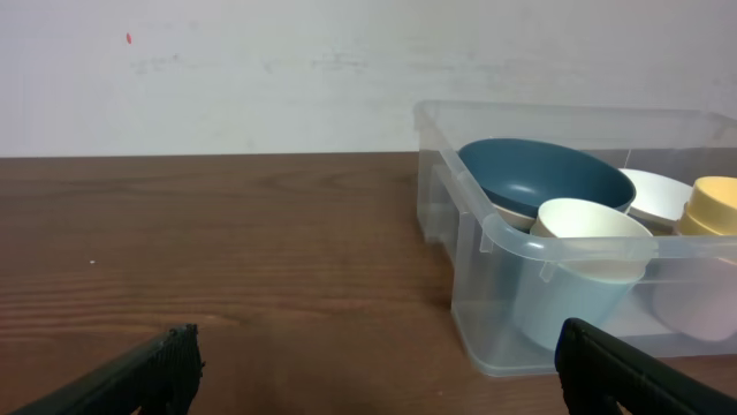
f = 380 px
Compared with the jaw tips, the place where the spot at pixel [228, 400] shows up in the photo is lower.
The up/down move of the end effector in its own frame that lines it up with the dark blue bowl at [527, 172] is 0.084 meters down.
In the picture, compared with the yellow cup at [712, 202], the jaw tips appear lower.
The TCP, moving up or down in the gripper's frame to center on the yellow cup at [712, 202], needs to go 0.042 meters down.
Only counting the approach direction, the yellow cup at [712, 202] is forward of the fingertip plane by 0.173 meters.
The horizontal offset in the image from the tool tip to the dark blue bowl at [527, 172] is 0.185 meters to the right.
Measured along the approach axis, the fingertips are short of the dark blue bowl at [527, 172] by 0.343 meters.
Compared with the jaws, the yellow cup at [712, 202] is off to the right.
